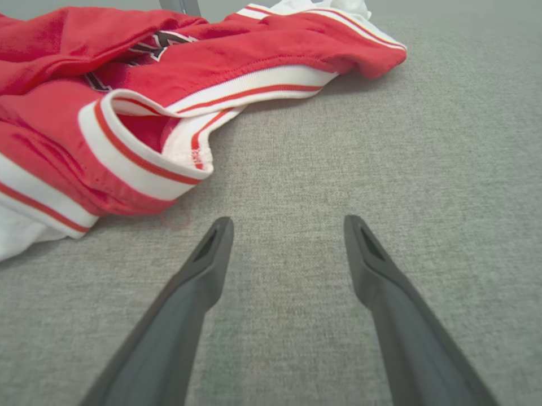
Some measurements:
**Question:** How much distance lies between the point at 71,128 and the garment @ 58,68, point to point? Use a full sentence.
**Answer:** The actual distance between the point at 71,128 and the garment @ 58,68 is close to 6.0 centimetres.

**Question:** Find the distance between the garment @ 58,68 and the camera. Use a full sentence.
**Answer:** The estimated depth of the garment @ 58,68 from the camera is 14.1 centimetres.

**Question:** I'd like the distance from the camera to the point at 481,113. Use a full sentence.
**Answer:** The range from the camera to the point at 481,113 is 16.0 centimetres.

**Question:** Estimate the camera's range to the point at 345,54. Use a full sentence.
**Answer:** The estimated depth of the point at 345,54 from the camera is 16.2 centimetres.

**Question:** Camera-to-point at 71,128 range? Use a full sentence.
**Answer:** The point at 71,128 lies at roughly 10.9 centimetres from the camera.

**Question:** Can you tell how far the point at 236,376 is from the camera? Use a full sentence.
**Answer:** The point at 236,376 lies at roughly 9.1 centimetres from the camera.

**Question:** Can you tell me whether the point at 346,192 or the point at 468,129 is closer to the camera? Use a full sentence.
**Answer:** Comparing the point at 346,192 with the point at 468,129, the nearer to the camera is the point at 346,192.

